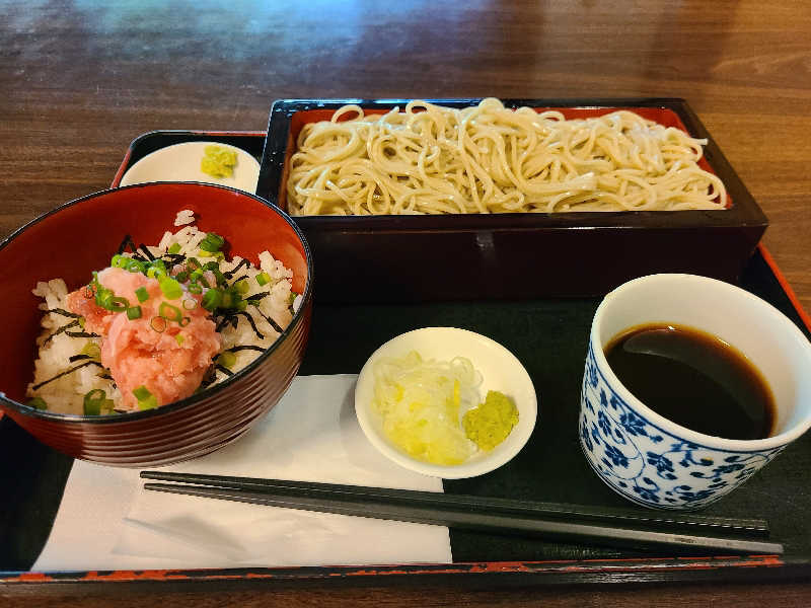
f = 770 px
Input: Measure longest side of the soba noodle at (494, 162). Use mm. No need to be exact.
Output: 193
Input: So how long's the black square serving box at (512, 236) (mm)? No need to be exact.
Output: 202
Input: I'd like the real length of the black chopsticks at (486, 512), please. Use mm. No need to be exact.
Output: 202
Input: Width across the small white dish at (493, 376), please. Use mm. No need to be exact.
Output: 64
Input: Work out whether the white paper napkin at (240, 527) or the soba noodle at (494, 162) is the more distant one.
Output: soba noodle
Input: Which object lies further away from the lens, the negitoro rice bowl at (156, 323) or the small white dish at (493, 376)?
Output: small white dish
